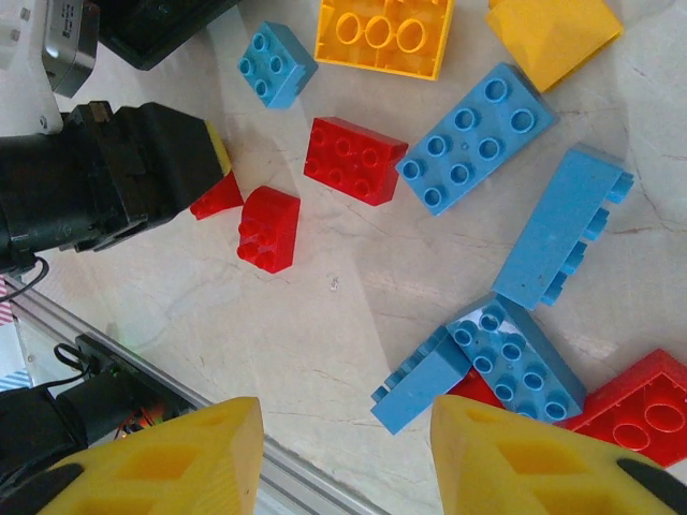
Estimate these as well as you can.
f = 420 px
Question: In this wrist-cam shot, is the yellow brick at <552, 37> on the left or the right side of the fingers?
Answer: Right

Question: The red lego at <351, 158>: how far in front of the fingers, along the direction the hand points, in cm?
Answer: 14.6 centimeters

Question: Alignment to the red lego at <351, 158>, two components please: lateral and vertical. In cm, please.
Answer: 0.4 centimeters to the right, 2.4 centimeters up

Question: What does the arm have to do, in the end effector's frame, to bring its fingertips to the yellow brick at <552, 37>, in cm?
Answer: 7.7 centimeters to the right, 7.8 centimeters up, 10.8 centimeters forward

